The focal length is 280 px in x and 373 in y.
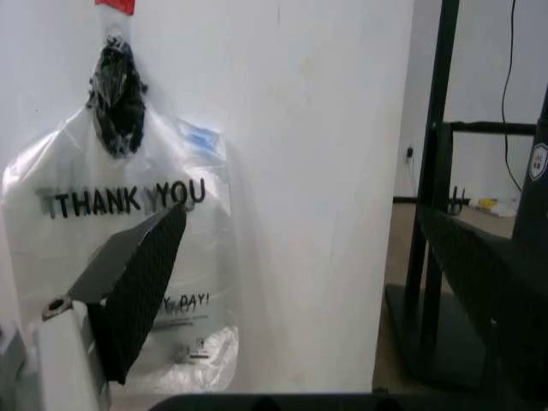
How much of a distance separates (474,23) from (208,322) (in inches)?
98.51

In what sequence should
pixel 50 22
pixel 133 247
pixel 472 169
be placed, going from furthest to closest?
pixel 472 169
pixel 50 22
pixel 133 247

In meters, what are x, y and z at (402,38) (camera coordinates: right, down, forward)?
(0.236, -0.230, 0.499)

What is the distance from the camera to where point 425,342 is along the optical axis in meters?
0.860

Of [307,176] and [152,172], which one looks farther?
[307,176]

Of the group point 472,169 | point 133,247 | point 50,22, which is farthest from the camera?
point 472,169

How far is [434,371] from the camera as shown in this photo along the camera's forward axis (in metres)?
0.780

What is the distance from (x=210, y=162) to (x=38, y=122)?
0.277 metres

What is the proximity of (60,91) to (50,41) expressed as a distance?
0.055m

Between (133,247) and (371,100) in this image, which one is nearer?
(133,247)

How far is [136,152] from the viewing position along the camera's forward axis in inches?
17.28

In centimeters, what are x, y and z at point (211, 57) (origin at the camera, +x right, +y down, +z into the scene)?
(-9.9, -18.6, 46.0)

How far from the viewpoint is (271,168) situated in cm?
50.6

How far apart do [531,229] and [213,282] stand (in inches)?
20.53

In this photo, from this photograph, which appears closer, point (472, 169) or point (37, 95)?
point (37, 95)

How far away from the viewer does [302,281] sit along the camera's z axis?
21.81 inches

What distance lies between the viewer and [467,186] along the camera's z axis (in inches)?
92.27

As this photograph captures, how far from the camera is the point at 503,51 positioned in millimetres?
2064

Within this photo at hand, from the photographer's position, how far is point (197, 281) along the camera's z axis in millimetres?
467

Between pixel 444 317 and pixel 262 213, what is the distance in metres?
0.805

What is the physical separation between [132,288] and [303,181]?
45.3 cm

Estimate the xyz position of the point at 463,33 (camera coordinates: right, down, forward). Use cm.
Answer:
(140.4, -95.2, 200.8)

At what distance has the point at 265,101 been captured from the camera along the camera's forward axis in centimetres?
48.4
